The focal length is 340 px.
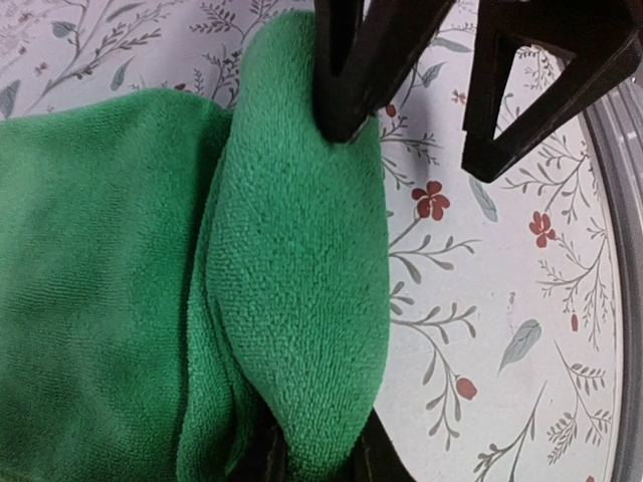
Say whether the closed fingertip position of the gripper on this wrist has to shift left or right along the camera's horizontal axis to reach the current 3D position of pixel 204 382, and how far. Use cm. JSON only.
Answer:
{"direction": "left", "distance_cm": 3.2}

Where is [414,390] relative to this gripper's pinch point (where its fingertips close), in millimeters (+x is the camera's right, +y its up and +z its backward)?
(34, -4, -19)

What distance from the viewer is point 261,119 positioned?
84mm

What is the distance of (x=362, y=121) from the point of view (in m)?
0.074

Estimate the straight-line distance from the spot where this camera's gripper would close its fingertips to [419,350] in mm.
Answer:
45

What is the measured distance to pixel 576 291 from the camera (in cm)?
13.5

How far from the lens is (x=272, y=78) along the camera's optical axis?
8.6cm

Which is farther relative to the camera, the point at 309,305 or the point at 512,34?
the point at 512,34

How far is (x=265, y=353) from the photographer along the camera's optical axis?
0.238 feet

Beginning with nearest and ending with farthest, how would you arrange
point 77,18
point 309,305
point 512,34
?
point 309,305 → point 512,34 → point 77,18

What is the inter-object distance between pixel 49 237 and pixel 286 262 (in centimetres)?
9.4

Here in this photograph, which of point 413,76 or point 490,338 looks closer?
point 490,338

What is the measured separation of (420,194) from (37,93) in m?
0.205

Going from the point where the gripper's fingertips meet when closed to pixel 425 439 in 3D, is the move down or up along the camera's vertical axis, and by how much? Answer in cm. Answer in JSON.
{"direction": "down", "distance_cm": 2.3}

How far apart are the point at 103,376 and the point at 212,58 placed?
5.78 inches

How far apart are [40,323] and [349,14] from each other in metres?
0.135

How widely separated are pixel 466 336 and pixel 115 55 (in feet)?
0.714

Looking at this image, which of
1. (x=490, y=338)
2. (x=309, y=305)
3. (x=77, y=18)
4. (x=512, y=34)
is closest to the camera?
(x=309, y=305)

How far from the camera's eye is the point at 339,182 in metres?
0.081

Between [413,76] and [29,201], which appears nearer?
[29,201]

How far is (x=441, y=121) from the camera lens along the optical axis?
6.10 inches

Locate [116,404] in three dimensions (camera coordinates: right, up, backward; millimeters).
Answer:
(-62, -52, -84)

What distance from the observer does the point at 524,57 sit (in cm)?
19.1

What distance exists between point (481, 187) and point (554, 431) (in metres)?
0.119

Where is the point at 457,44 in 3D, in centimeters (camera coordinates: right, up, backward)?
(8.7, 12.0, -18.0)

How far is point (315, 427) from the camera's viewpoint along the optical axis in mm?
66

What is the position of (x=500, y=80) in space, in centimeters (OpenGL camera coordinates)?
(7.0, 6.0, -11.0)
